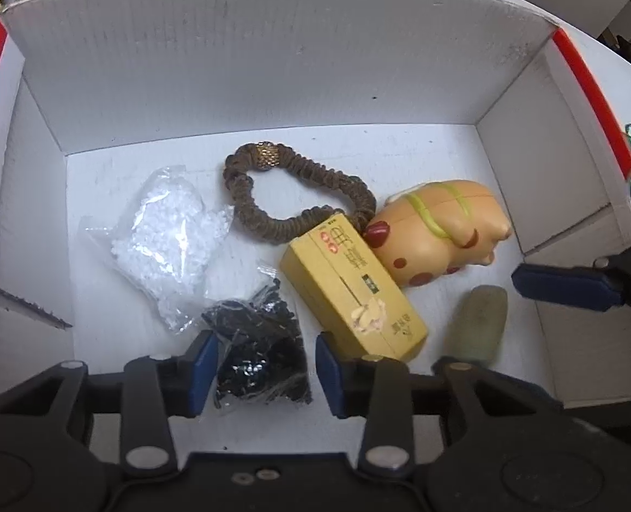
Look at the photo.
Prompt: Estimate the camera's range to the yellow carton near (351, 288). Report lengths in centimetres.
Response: Somewhere near 17.3 cm.

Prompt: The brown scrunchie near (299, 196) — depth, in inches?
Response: Approximately 8.4 in.

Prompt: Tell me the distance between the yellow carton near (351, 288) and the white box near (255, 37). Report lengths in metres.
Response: Around 0.116 m.

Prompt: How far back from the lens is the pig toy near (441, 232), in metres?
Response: 0.180 m from the camera.

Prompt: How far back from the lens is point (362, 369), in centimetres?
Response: The camera is 11.2 cm from point (362, 369).

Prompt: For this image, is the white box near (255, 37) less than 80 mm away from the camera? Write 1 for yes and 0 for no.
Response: 0

